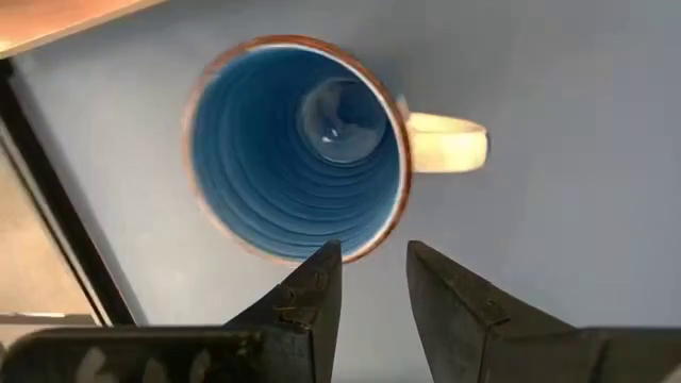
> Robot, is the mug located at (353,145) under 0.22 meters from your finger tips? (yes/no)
yes
